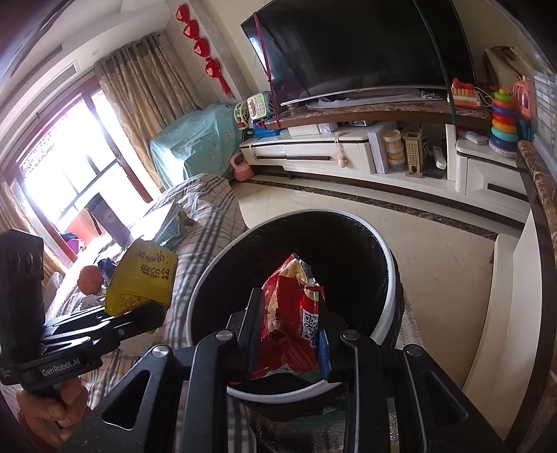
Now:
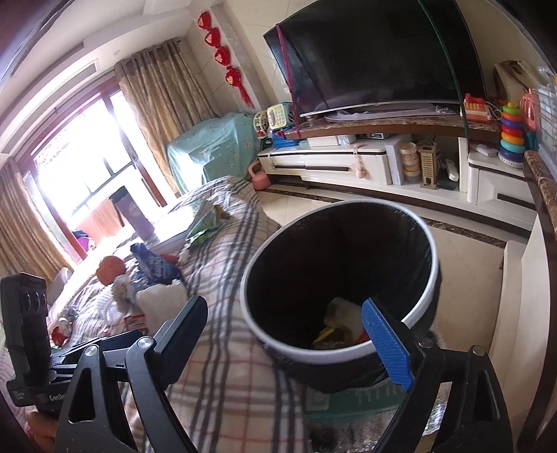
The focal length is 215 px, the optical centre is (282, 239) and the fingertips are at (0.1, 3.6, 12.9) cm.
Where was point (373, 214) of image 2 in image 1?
[332, 224]
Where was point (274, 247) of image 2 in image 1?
[226, 262]
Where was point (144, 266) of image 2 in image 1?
[110, 282]
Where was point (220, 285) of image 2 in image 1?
[175, 303]
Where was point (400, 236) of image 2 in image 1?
[363, 248]
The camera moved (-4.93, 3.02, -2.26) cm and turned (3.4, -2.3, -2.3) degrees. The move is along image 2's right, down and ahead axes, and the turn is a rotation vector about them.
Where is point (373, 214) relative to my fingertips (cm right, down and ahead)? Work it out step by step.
In image 1: (332, 224)
Lens distortion: too large to triangulate
Depth: about 24.9 cm
Right of the camera: about 11.3 cm
Down from the camera: about -3.1 cm
Offset = (right, down, depth) - fingertips = (11.3, -3.1, 24.9) - (0.1, 3.6, 12.9) = (11.2, -6.7, 12.0) cm
Between the fingers? no
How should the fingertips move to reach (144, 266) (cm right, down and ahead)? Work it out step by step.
In image 1: (110, 282)
Lens distortion: too large to triangulate
Depth: about 28.3 cm
Right of the camera: about -21.5 cm
Down from the camera: about 4.2 cm
Offset = (right, down, depth) - fingertips = (-21.5, 4.2, 28.3) - (0.1, 3.6, 12.9) = (-21.6, 0.6, 15.4) cm
Between the fingers? no
